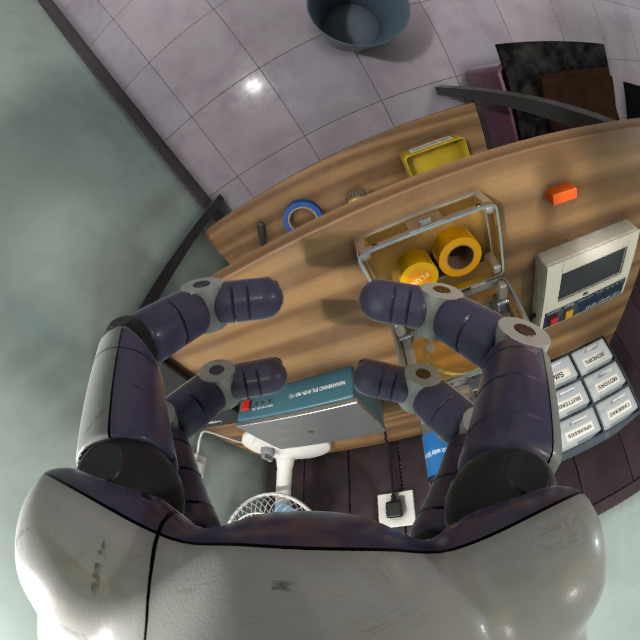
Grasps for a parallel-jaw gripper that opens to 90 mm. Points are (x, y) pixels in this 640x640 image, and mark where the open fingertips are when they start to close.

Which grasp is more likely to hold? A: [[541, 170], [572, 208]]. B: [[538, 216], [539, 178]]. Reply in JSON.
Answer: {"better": "A", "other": "slips"}

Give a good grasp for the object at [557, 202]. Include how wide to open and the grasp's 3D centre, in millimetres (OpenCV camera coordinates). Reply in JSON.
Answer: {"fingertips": [[557, 175], [558, 206]], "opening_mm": 35, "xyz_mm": [225, -121, 175]}

